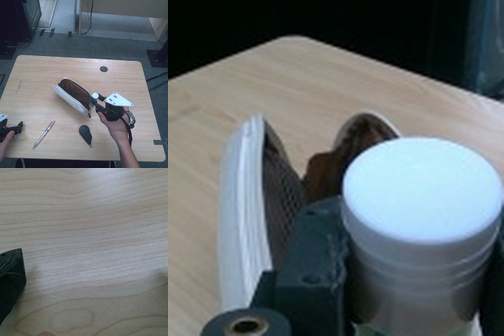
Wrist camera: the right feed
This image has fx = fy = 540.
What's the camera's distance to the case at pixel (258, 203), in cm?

22.2 centimetres

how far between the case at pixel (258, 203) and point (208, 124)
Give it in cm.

30.7 centimetres

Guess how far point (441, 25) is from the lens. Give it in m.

1.485 metres

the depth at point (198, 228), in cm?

38.6 centimetres

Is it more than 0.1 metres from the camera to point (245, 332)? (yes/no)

No

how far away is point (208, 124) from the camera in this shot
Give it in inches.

20.1 inches

